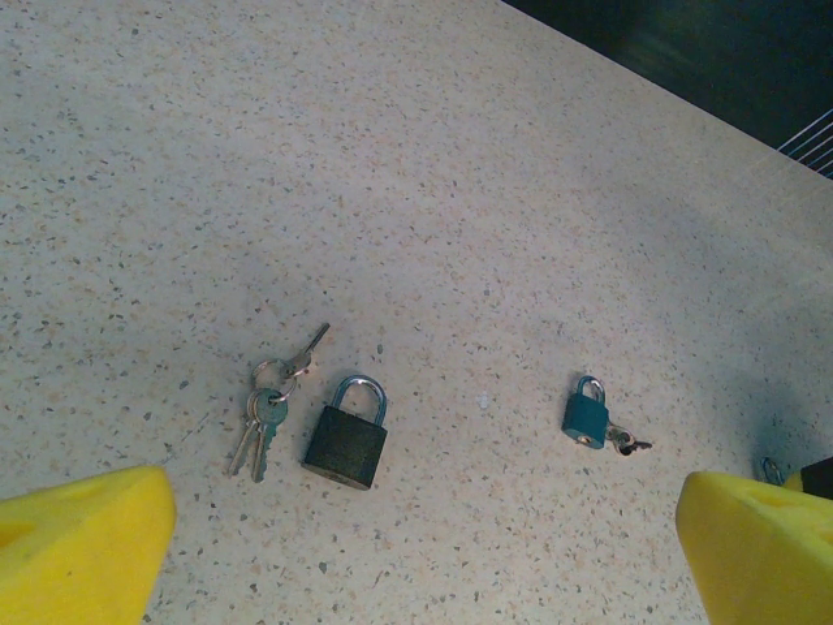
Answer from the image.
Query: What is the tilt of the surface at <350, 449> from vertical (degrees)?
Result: 88
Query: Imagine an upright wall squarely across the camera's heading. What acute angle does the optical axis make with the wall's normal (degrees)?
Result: 53
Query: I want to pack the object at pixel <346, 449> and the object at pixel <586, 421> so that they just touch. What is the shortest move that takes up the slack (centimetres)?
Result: 11.3
